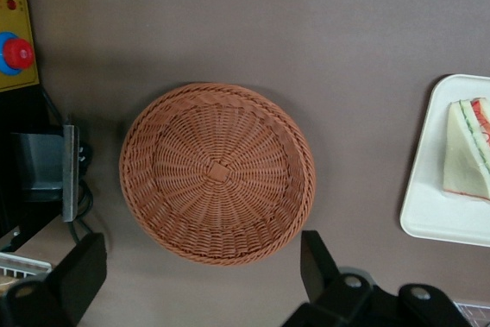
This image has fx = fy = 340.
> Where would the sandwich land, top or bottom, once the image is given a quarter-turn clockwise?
bottom
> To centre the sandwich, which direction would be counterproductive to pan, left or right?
left
